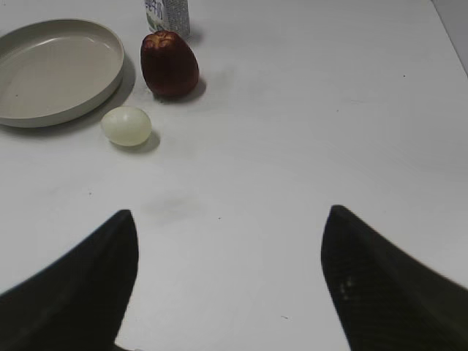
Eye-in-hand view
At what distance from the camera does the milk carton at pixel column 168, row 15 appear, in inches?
19.1 inches.
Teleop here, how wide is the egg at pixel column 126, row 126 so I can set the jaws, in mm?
53 millimetres wide.
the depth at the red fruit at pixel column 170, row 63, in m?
The red fruit at pixel column 170, row 63 sits about 0.408 metres away.
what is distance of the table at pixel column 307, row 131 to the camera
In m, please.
Its depth is about 0.415 metres.
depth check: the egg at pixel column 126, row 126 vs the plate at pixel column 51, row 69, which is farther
That would be the plate.
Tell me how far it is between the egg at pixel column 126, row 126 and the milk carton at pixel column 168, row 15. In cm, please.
The distance is about 19.5 centimetres.
